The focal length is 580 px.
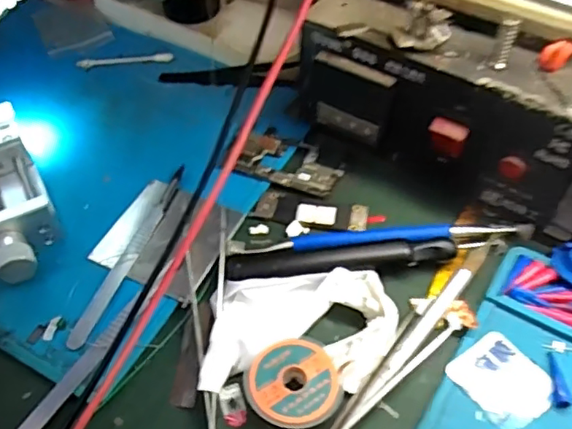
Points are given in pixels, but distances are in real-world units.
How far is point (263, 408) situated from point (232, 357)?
0.100 ft

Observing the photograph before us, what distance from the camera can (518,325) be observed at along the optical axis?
0.30 meters

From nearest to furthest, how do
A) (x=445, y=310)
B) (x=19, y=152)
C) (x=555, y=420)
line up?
1. (x=555, y=420)
2. (x=445, y=310)
3. (x=19, y=152)

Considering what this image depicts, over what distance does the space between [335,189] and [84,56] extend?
0.22 m

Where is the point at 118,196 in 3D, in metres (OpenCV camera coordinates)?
(-0.104, -0.011, 0.352)

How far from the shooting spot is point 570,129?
10.75 inches

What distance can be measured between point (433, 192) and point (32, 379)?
25.8cm

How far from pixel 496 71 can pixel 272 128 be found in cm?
14.8

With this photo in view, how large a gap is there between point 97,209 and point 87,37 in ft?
0.56

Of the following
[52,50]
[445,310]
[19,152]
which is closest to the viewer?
[445,310]

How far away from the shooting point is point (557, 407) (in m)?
0.27

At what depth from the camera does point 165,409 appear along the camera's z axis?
0.889 ft

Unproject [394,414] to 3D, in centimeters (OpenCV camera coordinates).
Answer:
(5.0, 9.3, 26.9)

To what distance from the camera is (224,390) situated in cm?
27.4

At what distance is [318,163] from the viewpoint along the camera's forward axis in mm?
362

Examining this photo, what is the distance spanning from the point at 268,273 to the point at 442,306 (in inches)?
3.57

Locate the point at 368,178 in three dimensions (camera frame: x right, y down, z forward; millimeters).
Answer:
(52, -23, 367)

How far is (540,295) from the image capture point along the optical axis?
30.1cm

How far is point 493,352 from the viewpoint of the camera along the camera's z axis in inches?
11.23

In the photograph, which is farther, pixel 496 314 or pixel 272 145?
pixel 272 145

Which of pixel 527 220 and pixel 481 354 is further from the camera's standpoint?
pixel 527 220

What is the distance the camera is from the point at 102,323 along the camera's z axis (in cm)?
29.6

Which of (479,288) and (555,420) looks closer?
(555,420)
